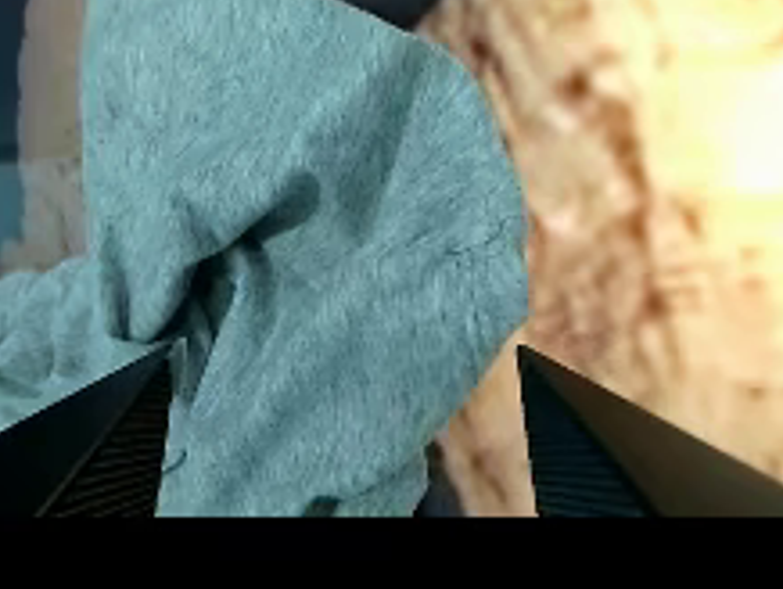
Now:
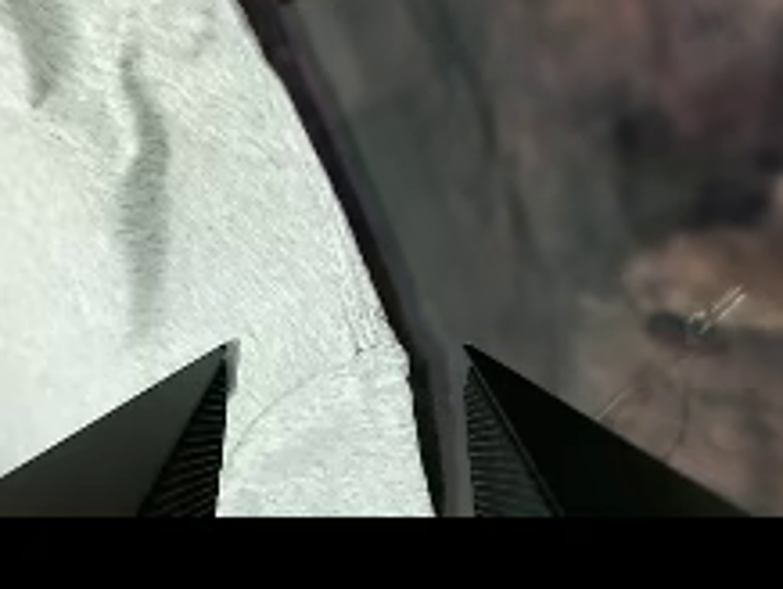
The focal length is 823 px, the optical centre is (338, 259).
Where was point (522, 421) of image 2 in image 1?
on the gripper
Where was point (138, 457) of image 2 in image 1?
on the gripper
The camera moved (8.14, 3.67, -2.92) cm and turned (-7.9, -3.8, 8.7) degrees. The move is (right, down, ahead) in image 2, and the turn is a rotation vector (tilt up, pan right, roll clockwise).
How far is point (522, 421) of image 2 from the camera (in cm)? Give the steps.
Match in image 1: it moves with the camera, so can't triangulate
Estimated depth ≈ 8.9 cm
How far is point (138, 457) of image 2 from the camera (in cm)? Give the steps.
Match in image 1: it moves with the camera, so can't triangulate
Estimated depth ≈ 8.0 cm
